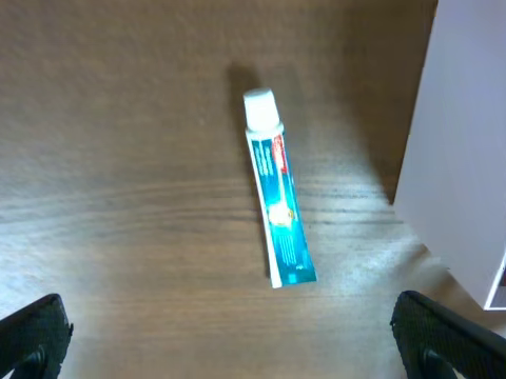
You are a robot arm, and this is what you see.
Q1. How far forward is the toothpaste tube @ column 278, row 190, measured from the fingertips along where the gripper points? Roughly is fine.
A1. Around 11 cm forward.

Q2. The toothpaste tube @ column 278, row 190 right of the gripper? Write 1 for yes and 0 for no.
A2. 1

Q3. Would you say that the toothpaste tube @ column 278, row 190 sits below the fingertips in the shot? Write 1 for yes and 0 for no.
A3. 0.

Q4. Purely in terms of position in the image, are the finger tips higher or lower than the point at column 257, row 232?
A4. The finger tips are lower in the image.

